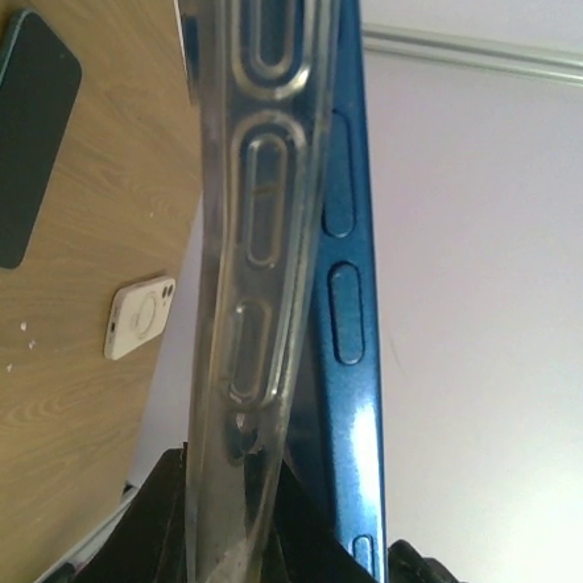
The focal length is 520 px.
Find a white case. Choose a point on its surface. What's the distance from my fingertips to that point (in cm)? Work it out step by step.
Where the fingertips would meet: pixel (222, 479), depth ≈ 9.5 cm
White case: pixel (139, 305), depth ≈ 56.7 cm
Forward = object depth - fingertip depth = 56.7 - 9.5 = 47.2 cm
Right of the fingertips ≈ -8.7 cm
Down from the fingertips ≈ -2.2 cm
Distance = √(forward² + right² + down²) = √(47.2² + (-8.7)² + (-2.2)²) = 48.0 cm
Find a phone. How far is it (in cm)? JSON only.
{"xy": [37, 74], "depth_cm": 30.7}
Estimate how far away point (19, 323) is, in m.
0.374
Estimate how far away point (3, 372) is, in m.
0.370
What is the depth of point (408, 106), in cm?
72.1
